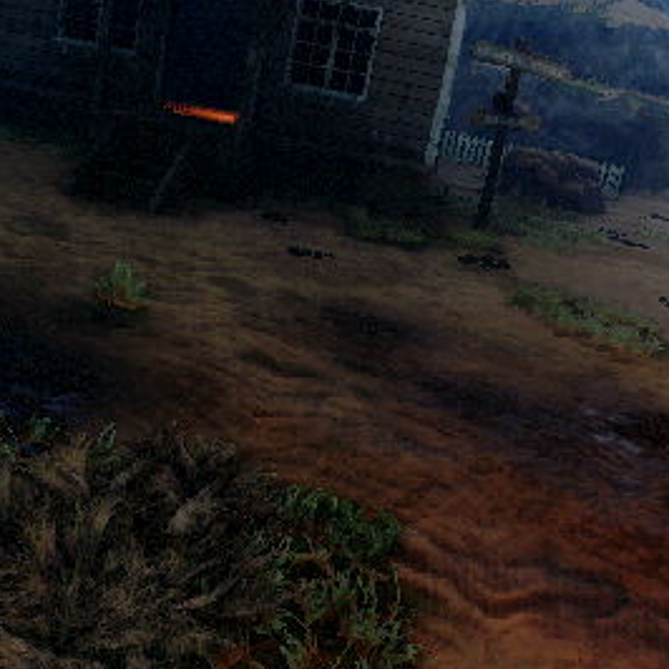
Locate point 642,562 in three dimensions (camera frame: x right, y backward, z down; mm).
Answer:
(1658, -4363, 1203)

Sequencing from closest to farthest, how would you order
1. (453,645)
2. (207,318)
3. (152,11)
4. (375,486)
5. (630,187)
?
1. (453,645)
2. (375,486)
3. (207,318)
4. (152,11)
5. (630,187)

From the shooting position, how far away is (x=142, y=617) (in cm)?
283

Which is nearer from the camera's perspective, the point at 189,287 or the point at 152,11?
the point at 189,287

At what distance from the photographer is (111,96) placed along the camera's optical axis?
13.8m

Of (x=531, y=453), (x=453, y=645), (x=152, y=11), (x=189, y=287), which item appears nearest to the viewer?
(x=453, y=645)

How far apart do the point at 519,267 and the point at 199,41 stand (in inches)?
521

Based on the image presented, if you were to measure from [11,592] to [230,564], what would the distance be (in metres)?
0.79

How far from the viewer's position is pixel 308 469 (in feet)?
15.1

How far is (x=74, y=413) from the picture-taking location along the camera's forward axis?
4.67 meters

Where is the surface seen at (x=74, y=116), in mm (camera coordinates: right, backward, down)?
(-4571, -14095, -3878)

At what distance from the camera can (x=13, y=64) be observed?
45.5 feet

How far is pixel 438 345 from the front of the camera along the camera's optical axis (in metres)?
7.37

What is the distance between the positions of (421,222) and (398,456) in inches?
352

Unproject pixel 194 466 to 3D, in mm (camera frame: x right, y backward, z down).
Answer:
(-642, -3825, 601)

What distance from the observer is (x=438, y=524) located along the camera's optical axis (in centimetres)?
433

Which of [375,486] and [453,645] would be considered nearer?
[453,645]

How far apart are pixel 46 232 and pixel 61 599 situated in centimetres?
660

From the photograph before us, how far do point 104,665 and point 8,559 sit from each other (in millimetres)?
482

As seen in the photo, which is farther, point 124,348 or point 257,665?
point 124,348

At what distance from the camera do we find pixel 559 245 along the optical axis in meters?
14.0

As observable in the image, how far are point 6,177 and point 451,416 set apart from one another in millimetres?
7793

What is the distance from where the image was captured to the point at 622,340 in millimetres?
8509
